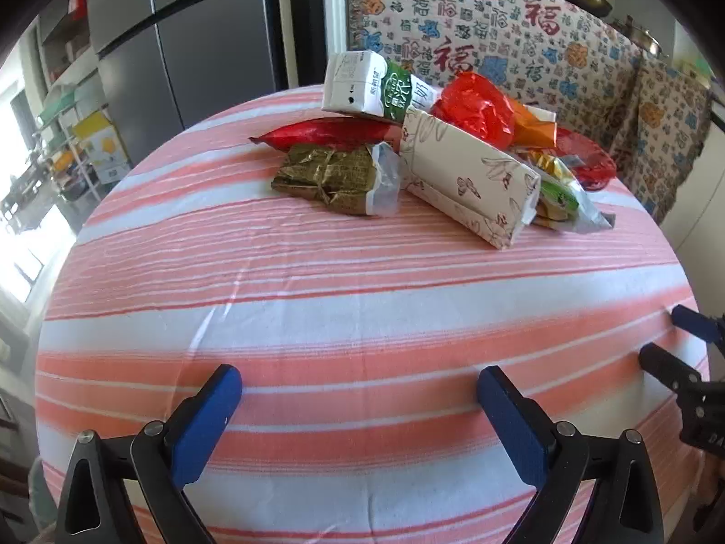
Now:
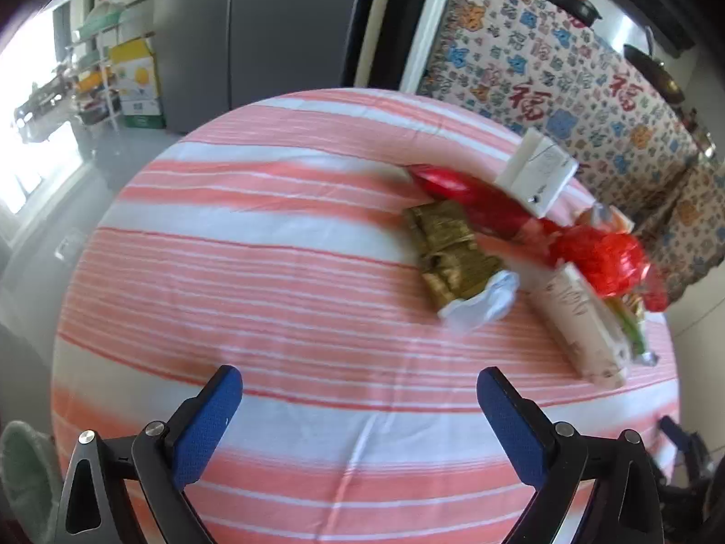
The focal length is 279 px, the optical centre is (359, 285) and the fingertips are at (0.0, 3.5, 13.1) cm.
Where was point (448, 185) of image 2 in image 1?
[297, 133]
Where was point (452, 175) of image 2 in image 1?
[300, 125]
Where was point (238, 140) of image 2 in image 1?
[160, 164]
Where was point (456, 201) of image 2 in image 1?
[309, 141]
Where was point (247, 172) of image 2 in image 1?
[162, 181]
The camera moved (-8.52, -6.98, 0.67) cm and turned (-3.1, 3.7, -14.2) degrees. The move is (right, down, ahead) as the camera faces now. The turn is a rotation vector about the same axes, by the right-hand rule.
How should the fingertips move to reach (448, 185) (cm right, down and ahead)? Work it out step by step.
In image 1: (297, 133)
Lens distortion: too large to triangulate
Depth by eye ≈ 16.6 cm
Right of the camera ≈ 5.8 cm
Down from the camera ≈ -6.4 cm
Offset = (right, down, depth) - fingertips = (5.8, -6.4, 16.6) - (0.0, 3.5, 13.1) = (5.8, -9.9, 3.5) cm
Is that point where the fingertips would close? no
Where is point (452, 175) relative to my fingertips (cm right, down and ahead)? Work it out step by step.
In image 1: (300, 125)
Lens distortion: too large to triangulate
Depth by eye ≈ 16.8 cm
Right of the camera ≈ 6.2 cm
Down from the camera ≈ -7.3 cm
Offset = (right, down, depth) - fingertips = (6.2, -7.3, 16.8) - (0.0, 3.5, 13.1) = (6.2, -10.8, 3.7) cm
Is that point where the fingertips would close? no
